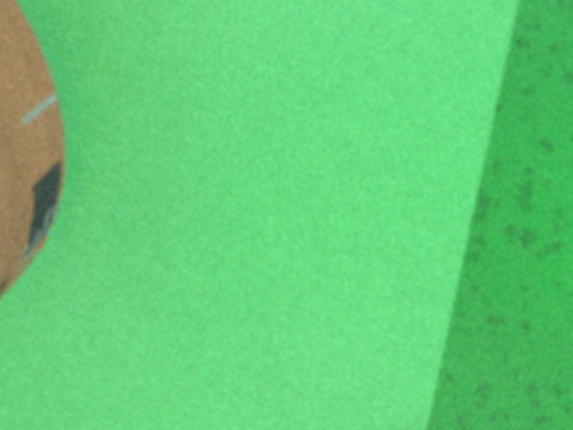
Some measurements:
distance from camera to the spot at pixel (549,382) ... 15 cm
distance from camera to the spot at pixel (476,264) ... 14 cm
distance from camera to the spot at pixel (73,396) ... 17 cm
